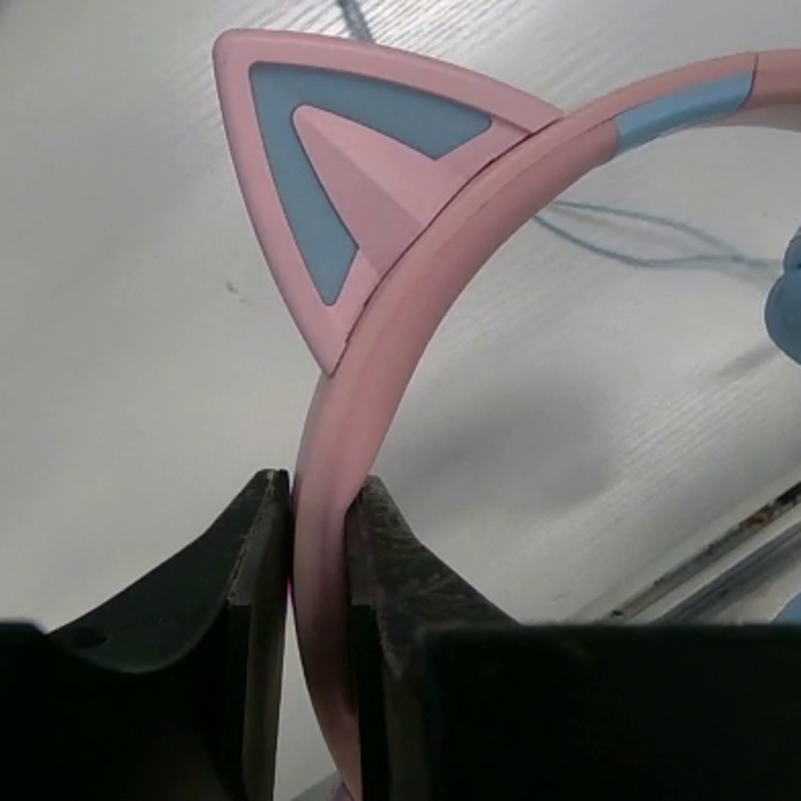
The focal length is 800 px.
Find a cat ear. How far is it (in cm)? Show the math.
Position in the image: (355, 139)
Endpoints: (218, 40), (426, 227)
Size in pixels = sqrt((426 - 218)^2 + (227 - 40)^2) = 280 px
Physical size ≈ 4.0 cm
Depth = focal length * physical size / size in pixels = 800 * 4.0 / 280 = 11.4 cm
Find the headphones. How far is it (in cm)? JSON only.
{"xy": [388, 164], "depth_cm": 11.8}
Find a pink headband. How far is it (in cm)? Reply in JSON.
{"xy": [422, 215], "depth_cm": 12.0}
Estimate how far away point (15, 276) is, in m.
0.313
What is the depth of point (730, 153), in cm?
31.4
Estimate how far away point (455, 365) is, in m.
0.319
